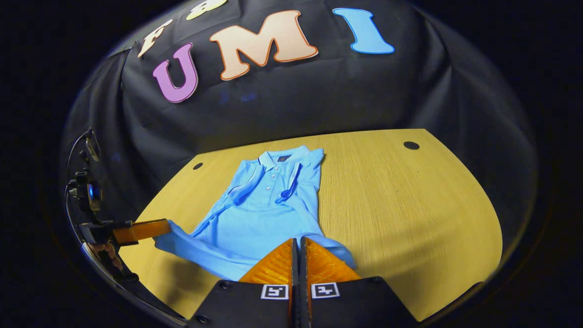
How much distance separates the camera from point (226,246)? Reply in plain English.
Judging by eye, point (226,246) is 25.7 cm from the camera.

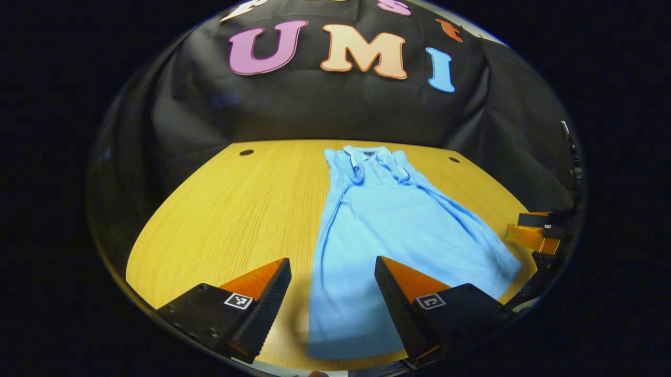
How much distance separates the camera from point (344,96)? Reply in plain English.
Judging by eye, point (344,96) is 50.9 cm from the camera.

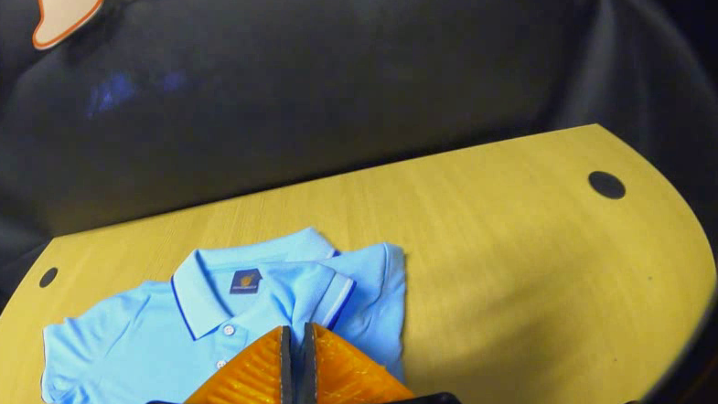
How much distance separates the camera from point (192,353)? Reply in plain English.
Judging by eye, point (192,353) is 17.7 cm from the camera.

